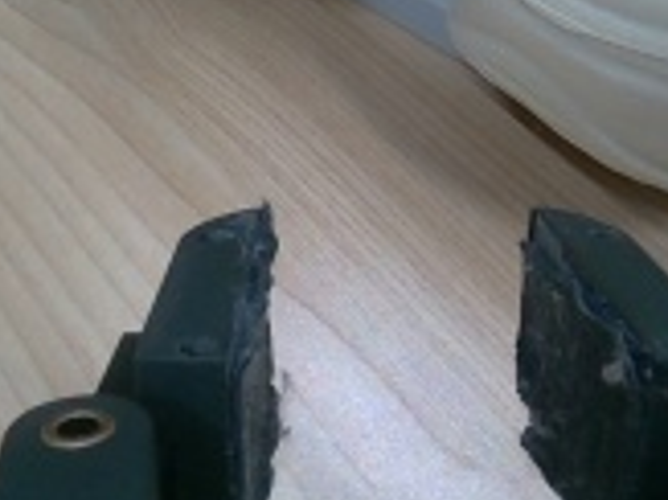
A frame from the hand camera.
Query: Depth to pixel (x=612, y=481), please. (in cm)
Result: 8.0 centimeters.
Query: How far does the camera sit from pixel (x=473, y=100) in cm?
Result: 21.2 centimeters.
Query: Could you check if pixel (x=424, y=354) is closer to the camera than 10 centimeters? Write 1 for yes and 0 for no.
Result: 0
Query: Depth-wise, which is further back, pixel (x=366, y=34) or pixel (x=579, y=247)?
Result: Pixel (x=366, y=34).
Query: I want to know how far pixel (x=456, y=272) is from the camera. (in cm)
Result: 18.5 centimeters.
Query: what depth is pixel (x=649, y=38) at
(in cm)
Result: 14.9 centimeters.
